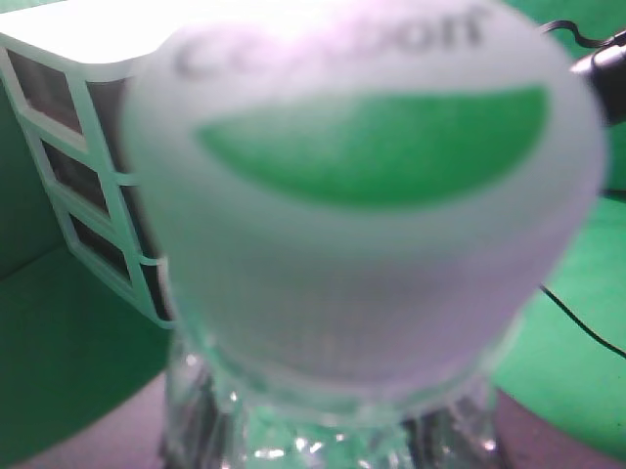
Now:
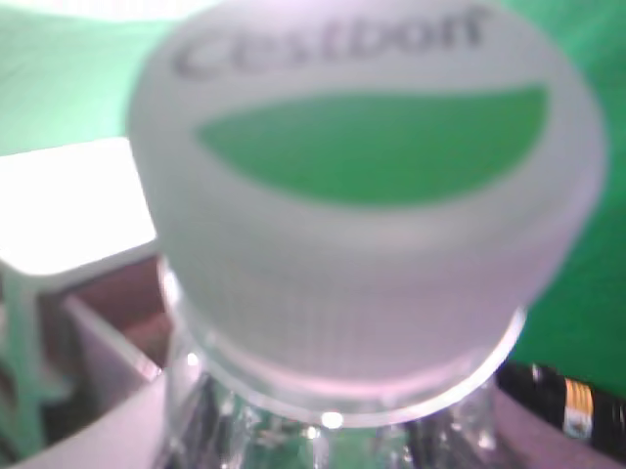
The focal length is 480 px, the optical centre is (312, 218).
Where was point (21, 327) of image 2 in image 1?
[95, 107]
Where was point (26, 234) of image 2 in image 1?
[88, 36]
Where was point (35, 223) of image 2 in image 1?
[95, 29]
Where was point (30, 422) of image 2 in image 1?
[117, 197]
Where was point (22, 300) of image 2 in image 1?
[91, 79]
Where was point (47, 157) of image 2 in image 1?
out of view
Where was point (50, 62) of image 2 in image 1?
out of view
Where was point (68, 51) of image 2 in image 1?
out of view
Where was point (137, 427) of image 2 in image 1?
on the gripper
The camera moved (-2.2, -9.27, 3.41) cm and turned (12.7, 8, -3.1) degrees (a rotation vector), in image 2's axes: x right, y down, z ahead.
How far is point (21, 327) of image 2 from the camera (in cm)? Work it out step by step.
Same point in image 1: (95, 107)
Lens distortion: small
Without the rotation = (95, 107) rotated by (-12.7, -8, 3.1) degrees = (20, 197)
Disparity in y = 197 - 327 = -130 px
Pixels from centre = 197 - 218 = -21 px
Depth = (focal length * move down - pixels from centre * move ahead) / disparity = (480 * (-9.27) - (-21) * 3.41) / (-130) = (-4449.6 - (-71.61)) / (-130) = -4377.99 / (-130) = 33.7 cm
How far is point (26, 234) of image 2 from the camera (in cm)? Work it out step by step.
Same point in image 1: (88, 36)
Lens distortion: small
Without the rotation = (88, 36) rotated by (-12.7, -8, 3.1) degrees = (25, 128)
Disparity in y = 128 - 234 = -106 px
Pixels from centre = 128 - 218 = -90 px
Depth = (focal length * move down - pixels from centre * move ahead) / disparity = (480 * (-9.27) - (-90) * 3.41) / (-106) = (-4449.6 - (-306.9)) / (-106) = -4142.7 / (-106) = 39.1 cm
